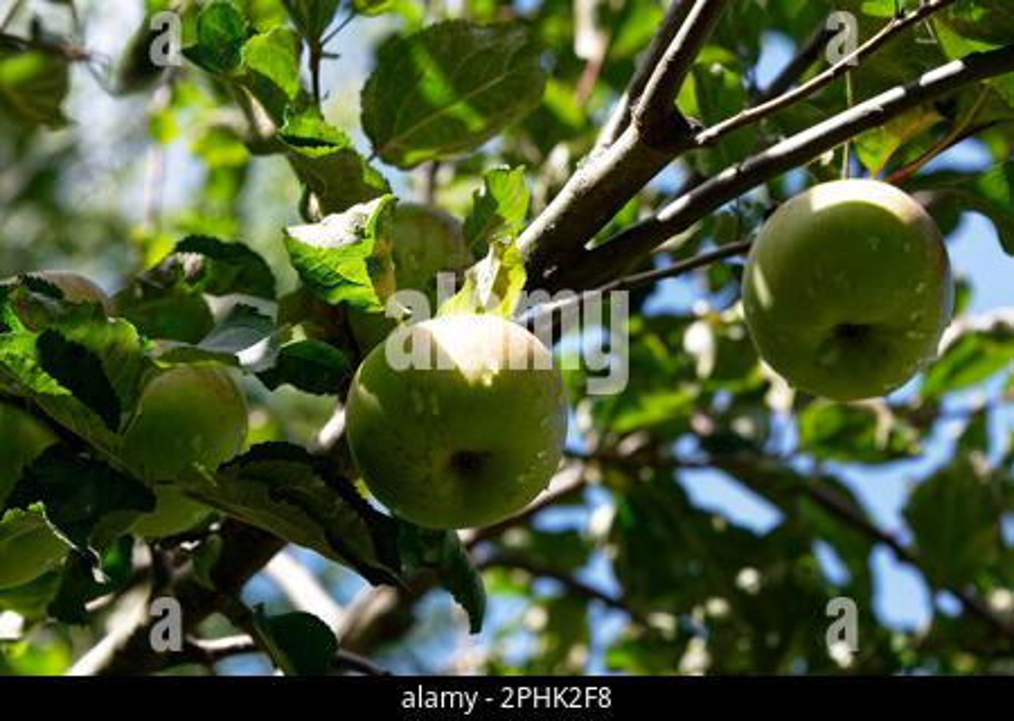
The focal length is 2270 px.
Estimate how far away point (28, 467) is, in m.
0.675
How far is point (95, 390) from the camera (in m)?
0.677
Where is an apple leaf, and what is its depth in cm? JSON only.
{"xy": [303, 508], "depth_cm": 70.8}
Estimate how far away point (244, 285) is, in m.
0.814
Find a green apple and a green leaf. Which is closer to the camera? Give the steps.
Green apple: at (848, 289), depth: about 71.8 cm
Green leaf: at (449, 88), depth: about 84.9 cm
Depths: 71.8 < 84.9
Closer: green apple
